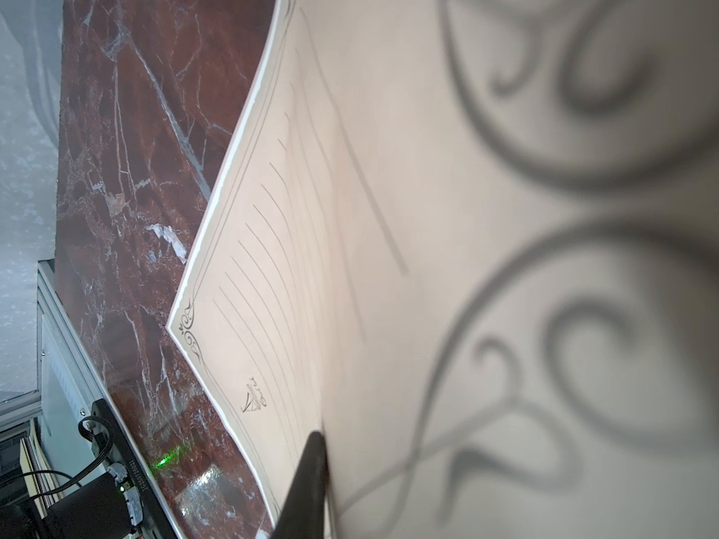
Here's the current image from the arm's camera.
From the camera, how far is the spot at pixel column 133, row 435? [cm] Around 29.5 cm.
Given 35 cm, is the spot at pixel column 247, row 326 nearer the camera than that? Yes
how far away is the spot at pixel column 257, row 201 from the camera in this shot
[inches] Roughly 6.2 in from the viewpoint.
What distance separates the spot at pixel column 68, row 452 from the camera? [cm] Roughly 43.4 cm.
